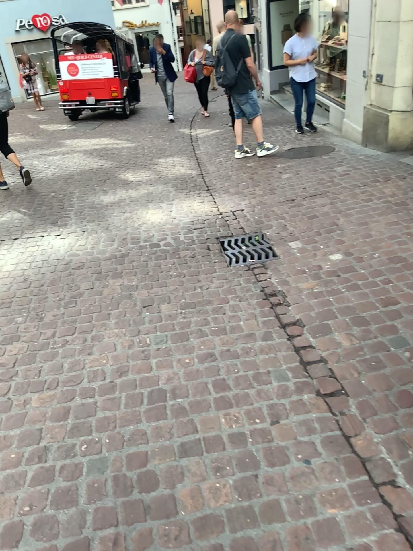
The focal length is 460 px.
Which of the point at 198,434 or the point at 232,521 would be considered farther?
the point at 198,434

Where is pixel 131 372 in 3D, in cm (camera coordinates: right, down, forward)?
(-36, 50, 222)

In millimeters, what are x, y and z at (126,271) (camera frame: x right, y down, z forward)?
(-551, 12, 3197)

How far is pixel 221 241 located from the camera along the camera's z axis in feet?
11.8

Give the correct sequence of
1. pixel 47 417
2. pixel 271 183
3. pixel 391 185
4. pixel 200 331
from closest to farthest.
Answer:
pixel 47 417 < pixel 200 331 < pixel 391 185 < pixel 271 183

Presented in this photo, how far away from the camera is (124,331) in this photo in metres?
2.54

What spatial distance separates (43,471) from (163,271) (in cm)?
166

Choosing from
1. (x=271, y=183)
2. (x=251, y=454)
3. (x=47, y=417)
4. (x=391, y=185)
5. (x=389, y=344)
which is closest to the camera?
(x=251, y=454)

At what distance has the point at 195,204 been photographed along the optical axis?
4.40 meters

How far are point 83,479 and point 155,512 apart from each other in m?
0.31

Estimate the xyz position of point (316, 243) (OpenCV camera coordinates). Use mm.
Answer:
(813, -193, 3355)

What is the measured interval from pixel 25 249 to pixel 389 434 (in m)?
2.95

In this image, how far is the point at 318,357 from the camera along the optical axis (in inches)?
87.9

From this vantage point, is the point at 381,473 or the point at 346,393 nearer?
the point at 381,473

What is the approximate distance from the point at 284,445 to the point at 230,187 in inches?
132

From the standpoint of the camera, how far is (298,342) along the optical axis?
2.36m

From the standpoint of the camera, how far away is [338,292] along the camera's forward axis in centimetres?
272

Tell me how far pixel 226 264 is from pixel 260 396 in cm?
135

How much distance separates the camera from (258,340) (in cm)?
240

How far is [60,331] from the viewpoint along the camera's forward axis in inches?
101

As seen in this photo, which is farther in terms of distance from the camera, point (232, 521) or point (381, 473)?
point (381, 473)

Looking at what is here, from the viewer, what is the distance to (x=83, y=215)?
14.1 ft

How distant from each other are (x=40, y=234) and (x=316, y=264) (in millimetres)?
2341
